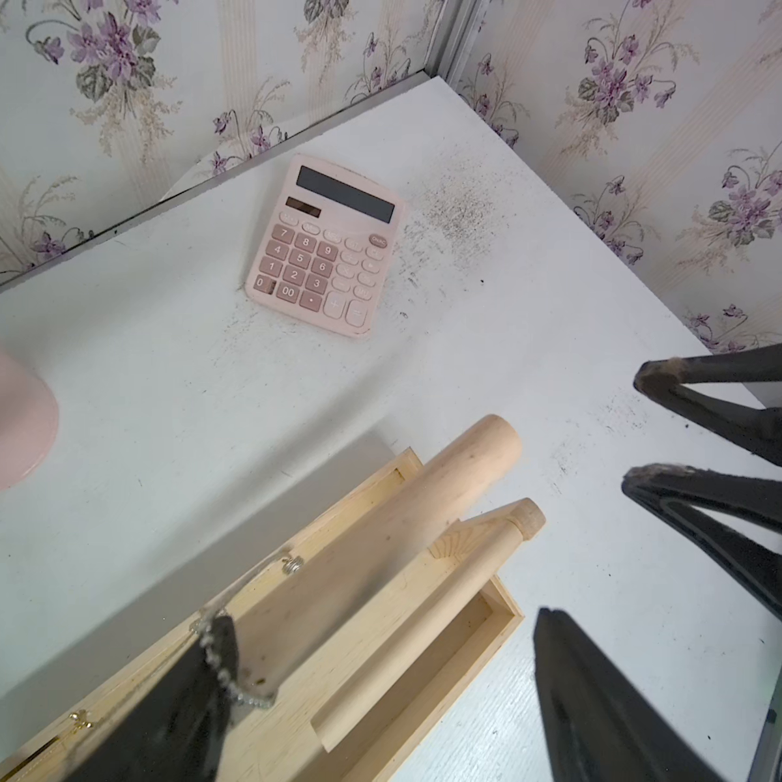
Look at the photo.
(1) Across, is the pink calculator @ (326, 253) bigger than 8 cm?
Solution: Yes.
